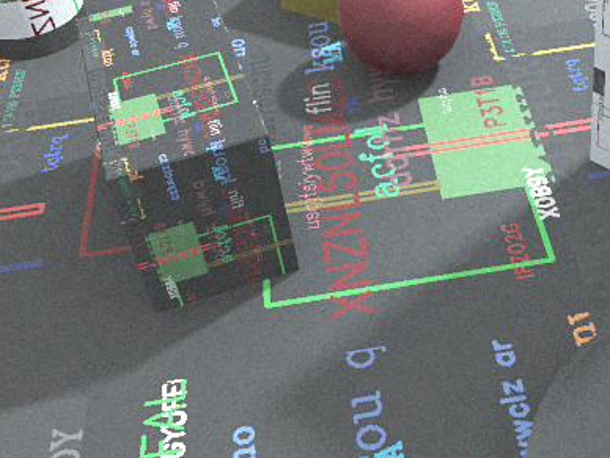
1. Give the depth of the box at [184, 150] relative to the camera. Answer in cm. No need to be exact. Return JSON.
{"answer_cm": 41}
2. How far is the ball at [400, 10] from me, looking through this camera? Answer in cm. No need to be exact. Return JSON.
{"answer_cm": 51}
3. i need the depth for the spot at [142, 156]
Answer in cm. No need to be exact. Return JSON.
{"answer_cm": 41}
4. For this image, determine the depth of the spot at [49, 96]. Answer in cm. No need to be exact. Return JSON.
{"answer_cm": 60}
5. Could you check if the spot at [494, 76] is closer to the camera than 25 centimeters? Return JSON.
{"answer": false}
